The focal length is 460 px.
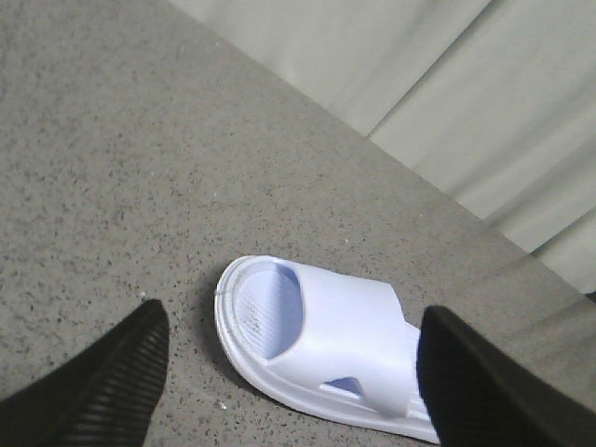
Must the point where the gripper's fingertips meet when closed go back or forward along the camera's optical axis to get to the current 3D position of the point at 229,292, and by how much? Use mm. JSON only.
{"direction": "forward", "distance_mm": 149}

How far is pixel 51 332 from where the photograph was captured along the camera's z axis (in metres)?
0.220

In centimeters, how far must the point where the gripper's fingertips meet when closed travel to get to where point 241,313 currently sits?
16.0

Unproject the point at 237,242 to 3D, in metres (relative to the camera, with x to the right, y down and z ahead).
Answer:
(-0.045, 0.028, 0.341)

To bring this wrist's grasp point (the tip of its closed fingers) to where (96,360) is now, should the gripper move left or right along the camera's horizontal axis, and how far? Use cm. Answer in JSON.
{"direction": "left", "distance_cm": 3.5}

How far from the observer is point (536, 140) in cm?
65.0

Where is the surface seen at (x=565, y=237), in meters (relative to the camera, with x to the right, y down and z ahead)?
(0.460, 0.057, 0.797)

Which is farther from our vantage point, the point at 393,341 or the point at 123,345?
the point at 393,341

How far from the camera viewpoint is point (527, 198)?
73.3cm

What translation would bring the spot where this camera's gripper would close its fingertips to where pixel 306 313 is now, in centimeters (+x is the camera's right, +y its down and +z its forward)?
(0.5, 3.3, 16.2)

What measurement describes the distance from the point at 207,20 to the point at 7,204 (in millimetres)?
357

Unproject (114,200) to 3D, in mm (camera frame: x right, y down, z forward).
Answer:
(-117, -3, 292)

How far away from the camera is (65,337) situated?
0.223 meters

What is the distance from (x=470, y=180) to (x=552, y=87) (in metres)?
0.164

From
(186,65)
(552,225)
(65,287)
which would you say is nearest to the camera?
(65,287)

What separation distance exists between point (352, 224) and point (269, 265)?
0.560ft

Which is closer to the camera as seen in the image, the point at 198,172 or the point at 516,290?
the point at 198,172

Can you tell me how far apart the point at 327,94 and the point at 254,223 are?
28.5 cm

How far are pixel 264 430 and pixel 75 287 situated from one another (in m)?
0.130

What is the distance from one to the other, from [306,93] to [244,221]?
0.921 feet

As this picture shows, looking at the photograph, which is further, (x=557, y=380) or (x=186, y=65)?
(x=557, y=380)

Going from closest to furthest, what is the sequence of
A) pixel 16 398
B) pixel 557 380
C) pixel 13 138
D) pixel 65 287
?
pixel 16 398, pixel 65 287, pixel 13 138, pixel 557 380

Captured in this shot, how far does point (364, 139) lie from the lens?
24.60 inches

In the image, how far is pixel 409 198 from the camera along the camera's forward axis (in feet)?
1.959

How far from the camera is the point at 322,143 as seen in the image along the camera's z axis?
1.751ft

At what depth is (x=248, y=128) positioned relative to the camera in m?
0.450

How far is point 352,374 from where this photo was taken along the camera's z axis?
27.4 centimetres
